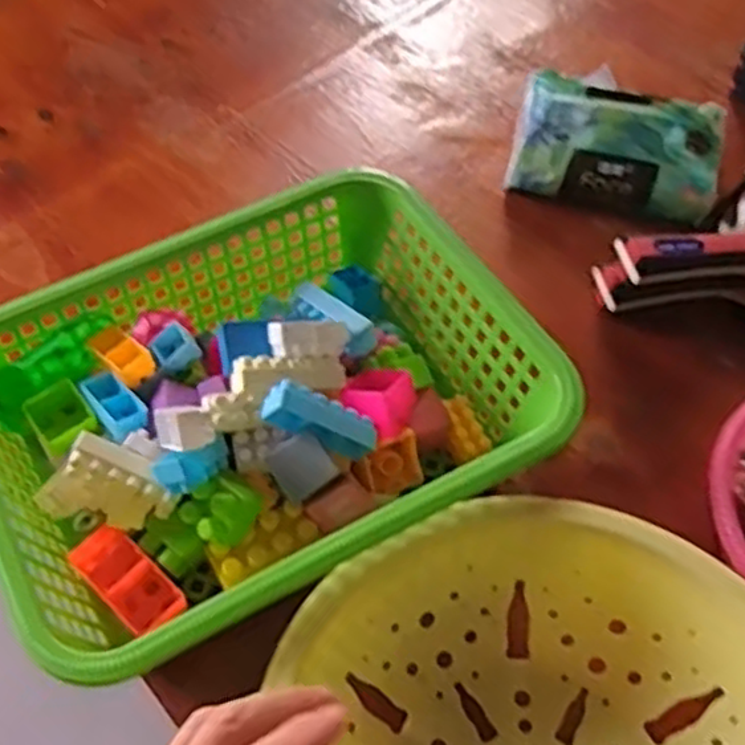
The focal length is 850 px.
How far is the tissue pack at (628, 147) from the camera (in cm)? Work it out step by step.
Opposite edges: (516, 125), (719, 167)
Actual span ≈ 14.6 cm
Span in the image = √((719 - 516)² + (167 - 125)²) = 207 px
Depth = focal length · actual span / span in the image = 850 · 14.6 / 207 = 60.0 cm
